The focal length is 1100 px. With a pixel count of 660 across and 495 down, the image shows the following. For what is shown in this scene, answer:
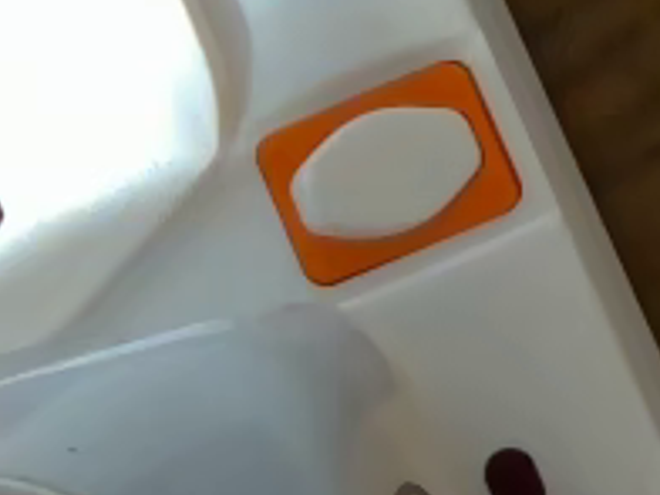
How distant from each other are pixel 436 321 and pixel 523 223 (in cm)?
1.2

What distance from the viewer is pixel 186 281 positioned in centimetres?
11.0

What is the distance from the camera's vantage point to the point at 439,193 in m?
0.102

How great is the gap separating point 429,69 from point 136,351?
0.039 metres

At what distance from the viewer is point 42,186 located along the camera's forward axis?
113 millimetres

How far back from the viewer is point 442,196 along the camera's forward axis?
4.03 inches

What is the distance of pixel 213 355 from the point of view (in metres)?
0.081

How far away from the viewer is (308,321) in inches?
3.46

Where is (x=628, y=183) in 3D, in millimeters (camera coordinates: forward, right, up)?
(116, 32, 7)

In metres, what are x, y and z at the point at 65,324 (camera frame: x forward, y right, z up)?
(0.115, -0.025, -0.008)

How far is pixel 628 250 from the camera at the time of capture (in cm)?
11.6

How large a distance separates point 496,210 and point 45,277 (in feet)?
0.147

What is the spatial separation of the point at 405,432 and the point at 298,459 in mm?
12

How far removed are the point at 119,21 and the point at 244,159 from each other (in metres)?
0.016

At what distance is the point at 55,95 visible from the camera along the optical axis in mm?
110

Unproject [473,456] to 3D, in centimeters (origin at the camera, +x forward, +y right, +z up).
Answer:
(9.9, 1.3, -1.9)

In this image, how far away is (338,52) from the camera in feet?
0.346
